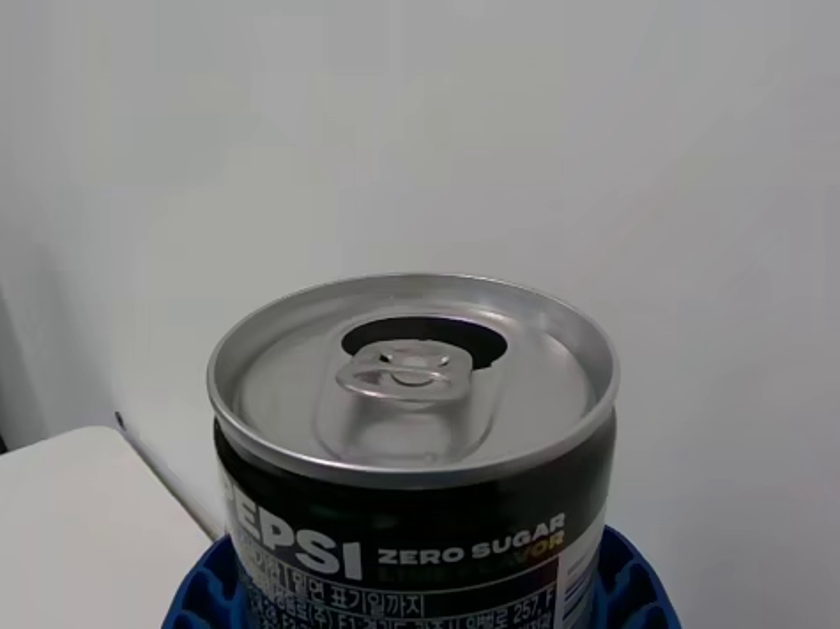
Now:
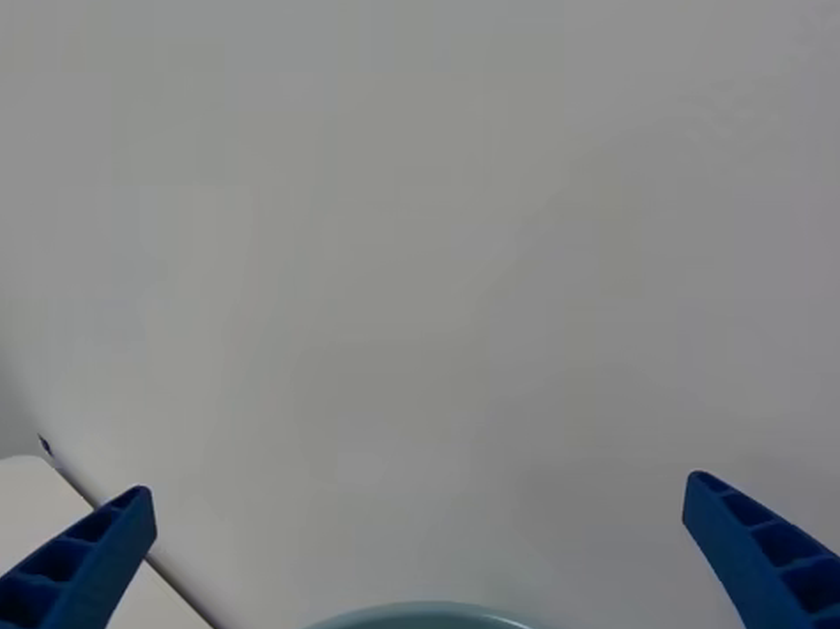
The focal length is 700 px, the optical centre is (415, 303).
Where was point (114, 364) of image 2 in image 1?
[187, 341]
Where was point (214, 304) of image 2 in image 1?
[277, 286]
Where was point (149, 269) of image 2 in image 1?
[225, 256]
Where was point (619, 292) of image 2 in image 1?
[586, 276]
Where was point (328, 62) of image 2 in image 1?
[380, 88]
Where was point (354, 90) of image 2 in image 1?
[399, 111]
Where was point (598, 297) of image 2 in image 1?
[571, 280]
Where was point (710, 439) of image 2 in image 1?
[649, 395]
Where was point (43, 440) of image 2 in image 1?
[118, 415]
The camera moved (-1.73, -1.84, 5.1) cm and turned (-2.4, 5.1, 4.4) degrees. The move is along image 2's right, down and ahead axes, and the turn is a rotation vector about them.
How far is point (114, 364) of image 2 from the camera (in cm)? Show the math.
Match in image 1: (187, 341)
Lens distortion: small
With the camera's turn undone = (187, 341) rotated by (2.4, -5.1, -4.4) degrees = (119, 333)
Disparity in y = 333 - 364 = -31 px
Pixels from centre = 333 - 303 = 30 px
Depth = (focal length * move down - pixels from centre * move ahead) / disparity = (700 * (-1.84) - 30 * 5.1) / (-31) = (-1288 - 153) / (-31) = -1441 / (-31) = 46.5 cm
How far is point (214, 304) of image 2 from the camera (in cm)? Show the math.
Match in image 1: (277, 286)
Lens distortion: small
With the camera's turn undone = (277, 286) rotated by (2.4, -5.1, -4.4) degrees = (209, 269)
Disparity in y = 269 - 304 = -35 px
Pixels from centre = 269 - 303 = -34 px
Depth = (focal length * move down - pixels from centre * move ahead) / disparity = (700 * (-1.84) - (-34) * 5.1) / (-35) = (-1288 - (-173.4)) / (-35) = -1114.6 / (-35) = 31.8 cm
